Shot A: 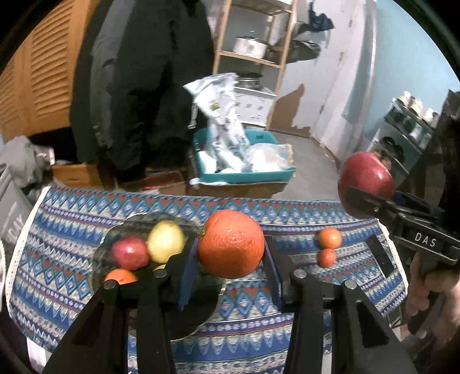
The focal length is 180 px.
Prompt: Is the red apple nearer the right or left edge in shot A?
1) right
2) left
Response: 2

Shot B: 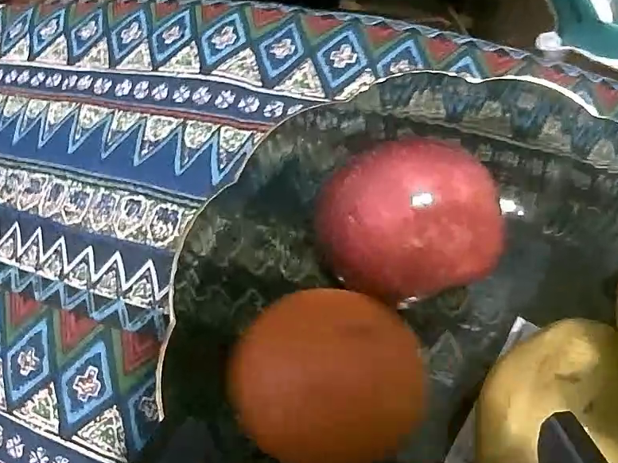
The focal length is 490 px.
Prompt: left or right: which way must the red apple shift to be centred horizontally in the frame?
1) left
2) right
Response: 1

